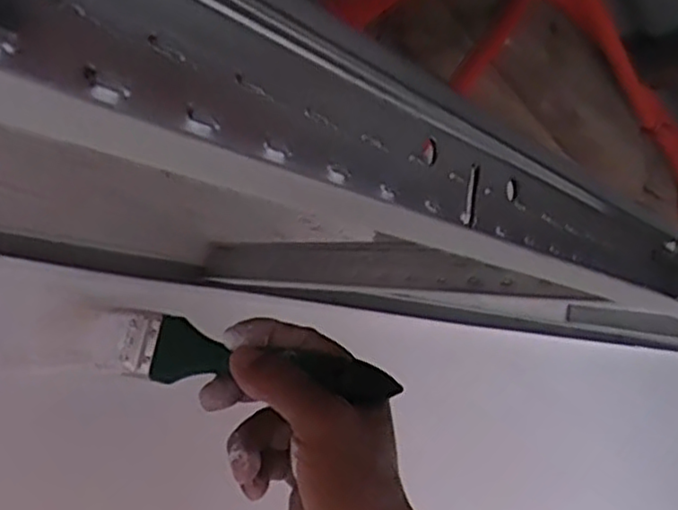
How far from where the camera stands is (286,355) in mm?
358

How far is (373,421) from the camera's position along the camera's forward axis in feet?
1.106

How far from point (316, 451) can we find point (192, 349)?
0.327 ft

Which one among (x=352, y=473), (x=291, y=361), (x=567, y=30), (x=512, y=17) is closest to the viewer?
(x=352, y=473)

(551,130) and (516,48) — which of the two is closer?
(516,48)

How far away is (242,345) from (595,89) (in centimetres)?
60.2

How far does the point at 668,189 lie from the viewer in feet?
3.302

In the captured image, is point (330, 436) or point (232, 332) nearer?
point (330, 436)

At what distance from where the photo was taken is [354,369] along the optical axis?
0.351m

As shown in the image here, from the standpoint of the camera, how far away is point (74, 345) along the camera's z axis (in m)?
0.392

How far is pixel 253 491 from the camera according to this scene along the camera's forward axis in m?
0.355

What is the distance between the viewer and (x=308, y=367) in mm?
349

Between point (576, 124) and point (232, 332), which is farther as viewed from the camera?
point (576, 124)

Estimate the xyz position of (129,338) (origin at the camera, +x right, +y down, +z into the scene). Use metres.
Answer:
(-0.114, 0.046, 0.381)

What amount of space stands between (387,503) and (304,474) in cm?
4.1

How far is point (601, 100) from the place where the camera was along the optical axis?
826 millimetres

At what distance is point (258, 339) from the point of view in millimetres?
359

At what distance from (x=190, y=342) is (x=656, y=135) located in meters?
0.749

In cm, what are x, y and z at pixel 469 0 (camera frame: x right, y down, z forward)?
(11.7, -22.8, 62.7)

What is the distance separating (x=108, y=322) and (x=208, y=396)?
0.247ft

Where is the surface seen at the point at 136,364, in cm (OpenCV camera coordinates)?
(-10.9, 5.9, 37.7)

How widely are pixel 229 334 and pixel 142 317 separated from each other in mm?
60

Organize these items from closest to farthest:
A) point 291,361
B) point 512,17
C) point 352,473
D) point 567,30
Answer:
1. point 352,473
2. point 291,361
3. point 512,17
4. point 567,30
